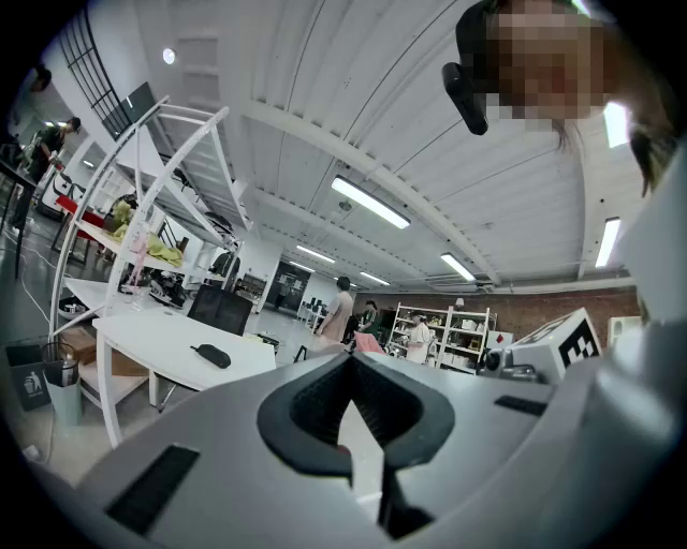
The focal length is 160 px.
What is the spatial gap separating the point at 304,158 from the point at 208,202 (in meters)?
1.45

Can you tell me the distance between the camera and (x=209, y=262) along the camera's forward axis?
7.126ft

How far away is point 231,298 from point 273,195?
2670mm

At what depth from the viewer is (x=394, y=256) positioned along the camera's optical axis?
421.9 cm

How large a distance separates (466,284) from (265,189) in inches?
207.93

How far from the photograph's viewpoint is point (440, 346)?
358.3 centimetres

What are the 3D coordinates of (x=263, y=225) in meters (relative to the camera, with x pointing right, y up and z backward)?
(-2.689, 1.580, -4.833)

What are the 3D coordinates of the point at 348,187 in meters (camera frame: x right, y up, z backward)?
(0.023, 1.069, -1.849)

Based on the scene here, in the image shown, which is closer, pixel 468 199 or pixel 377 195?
pixel 468 199

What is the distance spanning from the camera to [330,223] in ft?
11.63

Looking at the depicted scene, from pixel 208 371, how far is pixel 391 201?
2710 millimetres

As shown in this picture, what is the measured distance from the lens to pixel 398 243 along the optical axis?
352.1cm

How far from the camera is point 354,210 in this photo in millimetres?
2891

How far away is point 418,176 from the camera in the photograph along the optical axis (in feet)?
5.78

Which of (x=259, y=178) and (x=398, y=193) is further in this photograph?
(x=259, y=178)

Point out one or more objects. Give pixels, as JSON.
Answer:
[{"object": "glasses case", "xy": [212, 355]}]

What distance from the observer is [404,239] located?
10.733ft

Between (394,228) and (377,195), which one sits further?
(394,228)
